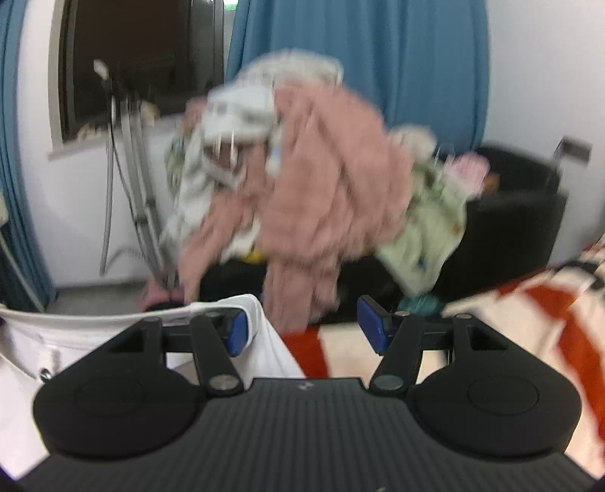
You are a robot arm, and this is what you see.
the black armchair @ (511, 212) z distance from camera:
30.1in
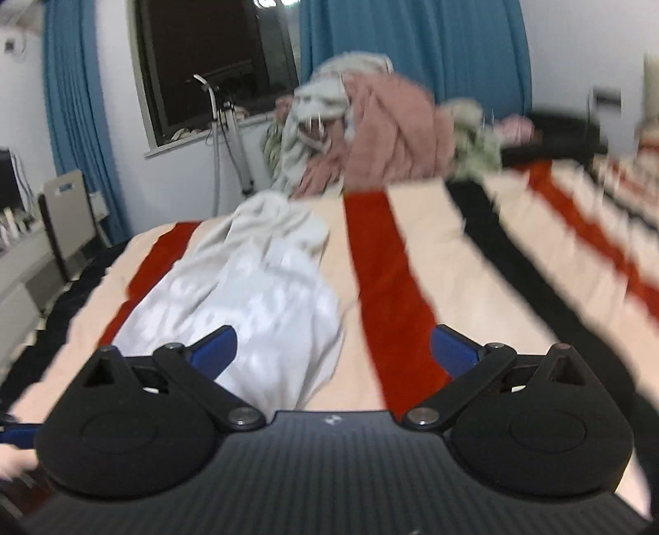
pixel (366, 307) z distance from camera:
13.5in
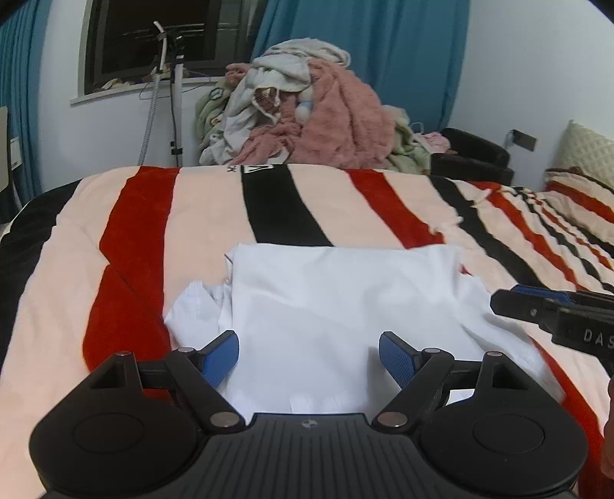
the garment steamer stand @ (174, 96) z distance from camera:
36.4in
